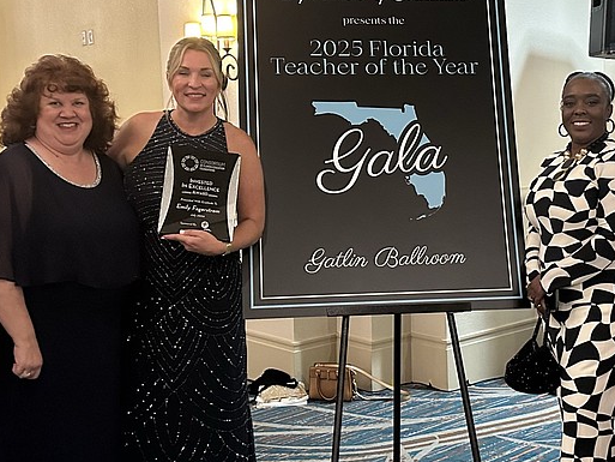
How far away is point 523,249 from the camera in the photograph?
111 inches

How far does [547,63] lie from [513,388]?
186 cm

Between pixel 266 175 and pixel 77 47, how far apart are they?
5.08m

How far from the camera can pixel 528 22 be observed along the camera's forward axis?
5003mm

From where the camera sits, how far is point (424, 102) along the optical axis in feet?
9.37

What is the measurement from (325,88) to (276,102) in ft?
0.53

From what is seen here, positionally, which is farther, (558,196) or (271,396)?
(271,396)

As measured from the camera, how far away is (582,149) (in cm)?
277

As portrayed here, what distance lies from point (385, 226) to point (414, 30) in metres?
0.64

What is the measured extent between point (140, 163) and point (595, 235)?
1421 mm

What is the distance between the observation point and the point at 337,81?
285 cm

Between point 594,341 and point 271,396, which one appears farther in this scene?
point 271,396

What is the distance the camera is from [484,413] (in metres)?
4.42

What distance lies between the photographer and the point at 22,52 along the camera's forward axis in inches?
328

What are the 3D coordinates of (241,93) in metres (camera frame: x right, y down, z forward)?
(-0.20, -0.43, 2.84)

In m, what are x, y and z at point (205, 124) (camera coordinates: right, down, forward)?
(-0.32, -0.34, 2.90)

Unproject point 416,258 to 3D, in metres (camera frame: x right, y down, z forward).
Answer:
(0.34, 0.09, 2.80)

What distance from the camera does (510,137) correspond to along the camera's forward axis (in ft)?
9.39

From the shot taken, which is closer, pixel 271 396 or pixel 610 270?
pixel 610 270

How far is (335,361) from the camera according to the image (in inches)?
192

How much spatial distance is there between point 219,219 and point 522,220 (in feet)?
3.08
